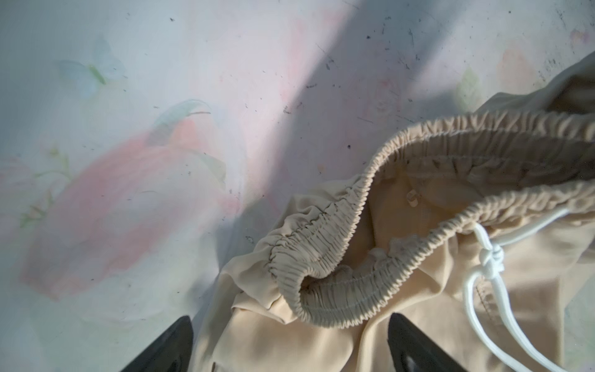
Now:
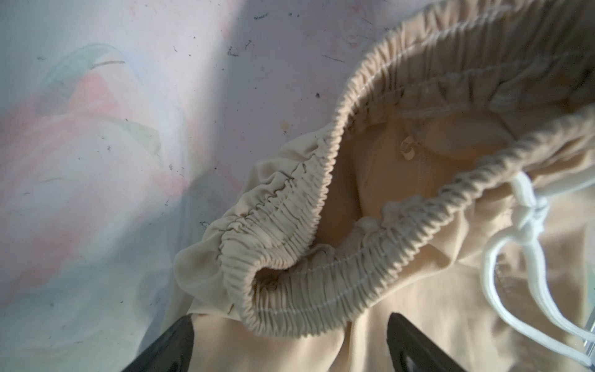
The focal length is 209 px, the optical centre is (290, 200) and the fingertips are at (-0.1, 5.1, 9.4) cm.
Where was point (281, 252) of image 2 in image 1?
[318, 266]
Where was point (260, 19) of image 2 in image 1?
[310, 88]
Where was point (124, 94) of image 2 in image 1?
[206, 135]
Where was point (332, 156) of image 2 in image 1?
[361, 204]
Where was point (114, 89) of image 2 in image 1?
[200, 131]
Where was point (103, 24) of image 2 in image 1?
[200, 86]
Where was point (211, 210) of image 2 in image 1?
[255, 227]
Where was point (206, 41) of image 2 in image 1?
[269, 101]
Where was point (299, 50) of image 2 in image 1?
[337, 112]
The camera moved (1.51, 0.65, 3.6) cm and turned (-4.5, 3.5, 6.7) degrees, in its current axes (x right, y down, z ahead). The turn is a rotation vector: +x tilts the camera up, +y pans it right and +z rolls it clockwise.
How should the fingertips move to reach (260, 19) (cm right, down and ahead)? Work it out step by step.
In image 1: (310, 88)
Lens distortion: small
Without the rotation = (310, 88) rotated by (4.5, -3.5, -6.7) degrees = (283, 65)
Parallax in y = 65 - 19 = 46 px
Pixels from centre = 65 - 200 = -135 px
Depth = (focal length * move down - pixels from centre * move ahead) / parallax = (209 * 0.65 - (-135) * 3.6) / 46 = (135.85 - (-486)) / 46 = 621.85 / 46 = 13.5 cm
Right of the camera ~ -1.9 cm
Down from the camera ~ -11.0 cm
Offset = (right, down, depth) - fingertips = (-1.9, -11.0, 13.5) - (-0.1, 5.1, 9.4) = (-1.8, -16.1, 4.1) cm
Between the fingers? no
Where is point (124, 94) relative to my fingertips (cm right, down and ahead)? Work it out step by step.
In image 1: (206, 135)
Lens distortion: small
Without the rotation = (206, 135) rotated by (4.5, -3.5, -6.7) degrees = (180, 126)
Parallax in x = 180 - 124 = 56 px
Pixels from centre = 180 - 290 = -110 px
Depth = (focal length * move right - pixels from centre * move ahead) / parallax = (209 * 1.51 - (-110) * 3.6) / 56 = (315.59 - (-396)) / 56 = 711.59 / 56 = 12.7 cm
Right of the camera ~ -10.1 cm
Down from the camera ~ -6.1 cm
Offset = (right, down, depth) - fingertips = (-10.1, -6.1, 12.7) - (-0.1, 5.1, 9.4) = (-10.0, -11.2, 3.3) cm
Between the fingers? no
